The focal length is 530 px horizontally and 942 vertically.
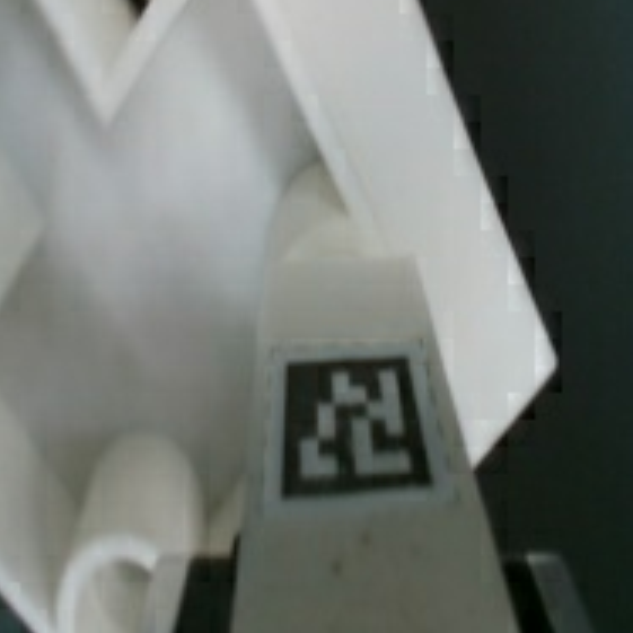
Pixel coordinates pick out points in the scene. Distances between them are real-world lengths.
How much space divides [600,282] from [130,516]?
13.4cm

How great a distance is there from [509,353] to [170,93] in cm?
8.8

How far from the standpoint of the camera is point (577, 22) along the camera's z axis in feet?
0.441

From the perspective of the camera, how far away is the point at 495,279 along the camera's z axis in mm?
118

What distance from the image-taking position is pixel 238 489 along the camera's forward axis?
6.20 inches

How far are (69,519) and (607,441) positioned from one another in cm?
16.1

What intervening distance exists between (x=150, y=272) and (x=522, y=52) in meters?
0.102

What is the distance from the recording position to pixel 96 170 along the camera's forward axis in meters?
0.135

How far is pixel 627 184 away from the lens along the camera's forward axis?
0.480ft

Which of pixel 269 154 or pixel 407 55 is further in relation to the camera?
pixel 269 154

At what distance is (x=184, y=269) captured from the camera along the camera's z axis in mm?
142

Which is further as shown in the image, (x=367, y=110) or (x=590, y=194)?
(x=590, y=194)

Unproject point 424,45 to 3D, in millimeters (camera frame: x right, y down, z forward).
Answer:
(21, -30, 105)

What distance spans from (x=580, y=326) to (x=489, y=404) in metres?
0.049

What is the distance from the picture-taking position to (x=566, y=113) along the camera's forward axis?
14.0cm

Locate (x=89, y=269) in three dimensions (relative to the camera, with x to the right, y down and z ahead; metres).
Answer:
(-0.059, -0.007, 0.141)

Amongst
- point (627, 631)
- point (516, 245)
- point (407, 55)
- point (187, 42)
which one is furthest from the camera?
point (627, 631)

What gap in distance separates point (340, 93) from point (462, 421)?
53 millimetres

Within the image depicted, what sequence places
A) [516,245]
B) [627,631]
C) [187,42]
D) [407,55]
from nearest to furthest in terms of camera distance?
[407,55] → [187,42] → [516,245] → [627,631]

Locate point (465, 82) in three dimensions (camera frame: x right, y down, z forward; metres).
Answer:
(0.038, -0.034, 0.137)

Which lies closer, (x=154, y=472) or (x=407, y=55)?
(x=407, y=55)

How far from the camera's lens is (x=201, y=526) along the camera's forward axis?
155mm

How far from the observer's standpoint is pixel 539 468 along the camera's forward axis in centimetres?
16.8
